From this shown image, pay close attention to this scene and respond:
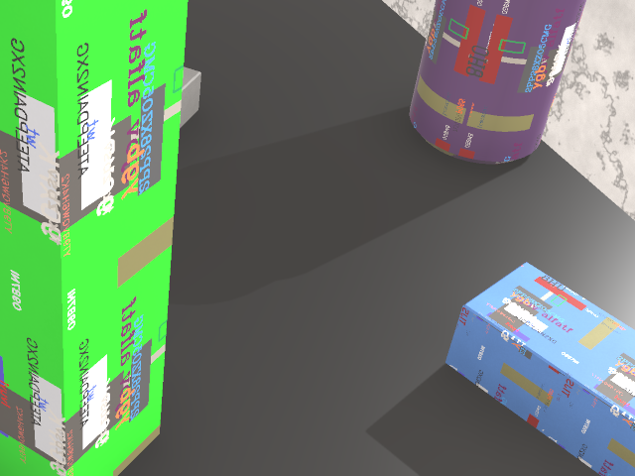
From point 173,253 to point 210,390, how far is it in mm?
94

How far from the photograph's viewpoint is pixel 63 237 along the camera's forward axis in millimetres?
289

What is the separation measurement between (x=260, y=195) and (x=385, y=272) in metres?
0.086

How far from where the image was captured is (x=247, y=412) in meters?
0.430

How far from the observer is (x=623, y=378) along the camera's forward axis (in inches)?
16.72

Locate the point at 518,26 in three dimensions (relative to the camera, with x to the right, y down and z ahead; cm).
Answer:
(10.9, -11.5, 55.0)

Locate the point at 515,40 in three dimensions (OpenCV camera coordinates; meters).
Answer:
(0.109, -0.109, 0.555)

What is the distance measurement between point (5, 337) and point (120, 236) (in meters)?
0.054

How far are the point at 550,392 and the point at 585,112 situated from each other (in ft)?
2.443

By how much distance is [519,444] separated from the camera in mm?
437

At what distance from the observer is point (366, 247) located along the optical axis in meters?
0.531

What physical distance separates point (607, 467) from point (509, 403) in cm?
5.0

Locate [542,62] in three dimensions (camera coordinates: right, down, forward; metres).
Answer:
(0.126, -0.098, 0.568)

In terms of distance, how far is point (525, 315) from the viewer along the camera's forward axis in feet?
1.468

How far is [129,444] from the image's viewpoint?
0.391m

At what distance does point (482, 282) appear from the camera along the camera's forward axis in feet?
1.713

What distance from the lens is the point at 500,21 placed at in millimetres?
550
